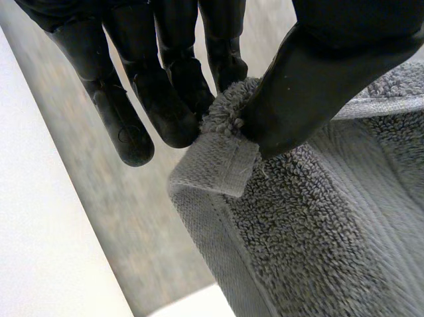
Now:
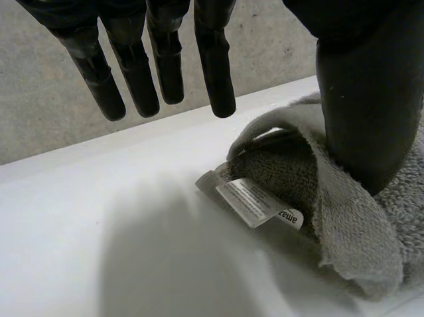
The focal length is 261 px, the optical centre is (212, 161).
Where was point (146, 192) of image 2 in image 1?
out of view
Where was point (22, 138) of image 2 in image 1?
[188, 278]
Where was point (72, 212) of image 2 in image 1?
out of view
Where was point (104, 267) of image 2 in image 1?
out of view
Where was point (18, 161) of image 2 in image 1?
[186, 299]
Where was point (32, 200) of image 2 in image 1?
out of view
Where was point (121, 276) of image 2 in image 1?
out of view
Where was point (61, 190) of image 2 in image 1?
out of view
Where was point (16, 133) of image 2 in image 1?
[184, 275]
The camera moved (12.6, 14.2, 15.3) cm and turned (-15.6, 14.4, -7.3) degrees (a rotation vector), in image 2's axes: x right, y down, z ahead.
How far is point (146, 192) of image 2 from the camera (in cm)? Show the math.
Same point in image 1: out of view, so can't triangulate
Estimated depth ≈ 31.4 cm
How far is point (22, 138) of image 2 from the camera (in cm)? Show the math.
Same point in image 1: (188, 278)
Lens distortion: small
With the camera's turn undone = (188, 278) rotated by (15.6, -14.4, 7.3) degrees = (113, 197)
Parallax in x = 113 − 22 = 91 px
Pixels from centre = 113 − 212 = -99 px
Depth = (focal length × move right − pixels from centre × move ahead) ÷ parallax = (261 × 12.6 − (-99) × 15.3) ÷ 91 = (3288.6 − (-1514.7)) ÷ 91 = 4803.3 ÷ 91 = 52.8 cm
